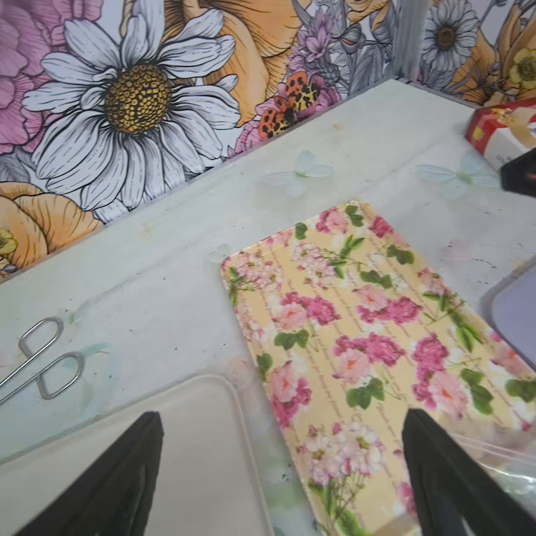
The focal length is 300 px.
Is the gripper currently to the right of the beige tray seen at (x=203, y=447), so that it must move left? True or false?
True
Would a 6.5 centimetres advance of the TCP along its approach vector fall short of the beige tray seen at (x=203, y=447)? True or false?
True
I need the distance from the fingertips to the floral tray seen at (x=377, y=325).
23.9 centimetres
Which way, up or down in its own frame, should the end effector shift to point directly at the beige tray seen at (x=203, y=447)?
Down
